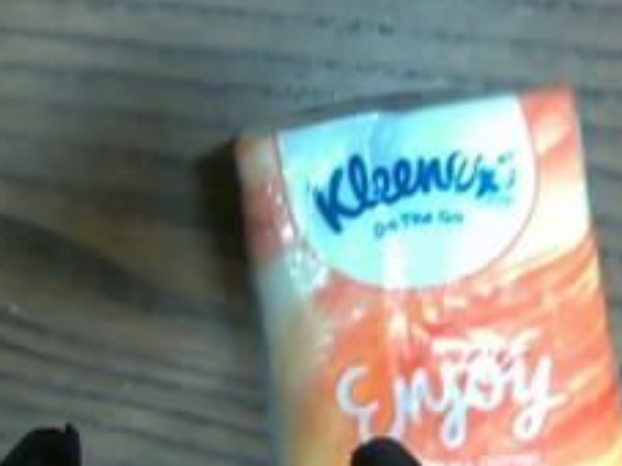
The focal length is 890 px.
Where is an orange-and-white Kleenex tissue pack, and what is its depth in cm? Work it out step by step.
Position in the image: (417, 204)
Opposite edges: (272, 384), (604, 325)
Size in the image = √((604 − 272)² + (384 − 325)²) = 337 px
True size ≈ 4.8 cm
Distance from the camera = focal length × true size ÷ size in the image = 890 × 4.8 ÷ 337 = 12.7 cm
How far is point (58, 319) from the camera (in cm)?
15.4
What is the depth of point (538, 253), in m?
0.126
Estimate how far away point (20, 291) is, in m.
0.154
